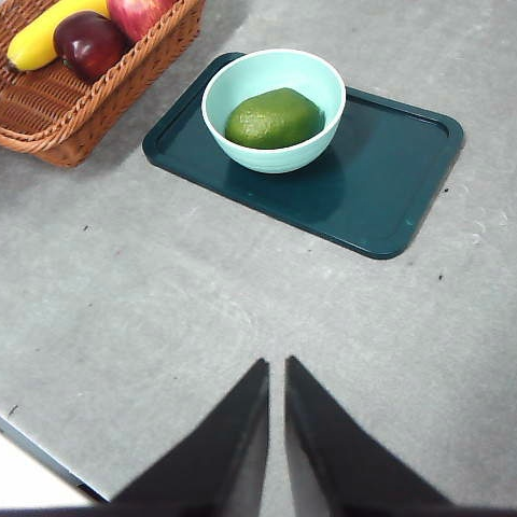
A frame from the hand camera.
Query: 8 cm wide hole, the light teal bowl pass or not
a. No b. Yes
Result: a. No
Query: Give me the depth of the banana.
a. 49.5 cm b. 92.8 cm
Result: a. 49.5 cm
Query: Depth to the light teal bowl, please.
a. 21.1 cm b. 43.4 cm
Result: b. 43.4 cm
